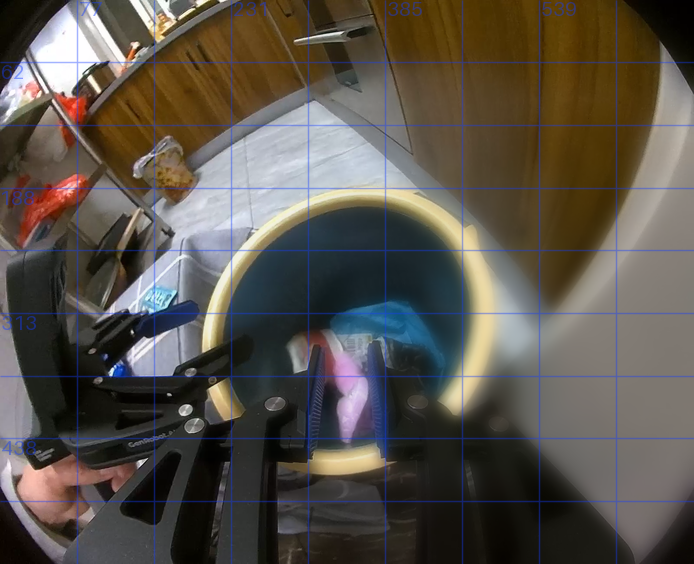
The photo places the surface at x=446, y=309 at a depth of 26.8 centimeters.
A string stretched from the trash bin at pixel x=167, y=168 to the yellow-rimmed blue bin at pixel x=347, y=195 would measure 119.5 centimeters.
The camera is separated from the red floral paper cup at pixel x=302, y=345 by 34.6 centimeters.
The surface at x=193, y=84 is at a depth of 88.5 centimeters.
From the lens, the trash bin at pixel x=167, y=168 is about 96.1 centimeters away.
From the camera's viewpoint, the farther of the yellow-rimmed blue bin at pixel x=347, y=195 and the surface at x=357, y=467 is the yellow-rimmed blue bin at pixel x=347, y=195.
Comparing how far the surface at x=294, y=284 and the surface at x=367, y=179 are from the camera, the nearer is the surface at x=294, y=284.
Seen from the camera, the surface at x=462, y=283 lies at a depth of 20.2 centimeters.
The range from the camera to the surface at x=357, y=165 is 74.0 centimeters.
